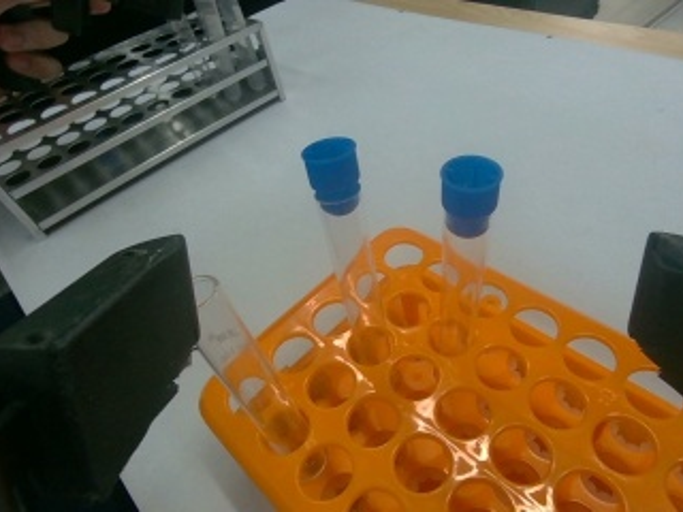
* **direct distance the spot at 199,446–the orange plastic rack at 526,457:** 0.149m
* **depth of the orange plastic rack at 526,457:** 0.147m
* **closest to lens, the spot at 325,329 or the spot at 532,400:** The spot at 532,400
* **depth of the spot at 523,182:** 0.305m
* **shallower of the spot at 22,257 and the spot at 199,446:** The spot at 199,446
* **the spot at 325,329 ↔ the spot at 532,400 distance:** 0.098m
* **camera range to the spot at 56,225:** 0.378m
* **distance from camera to the spot at 579,126:** 0.335m
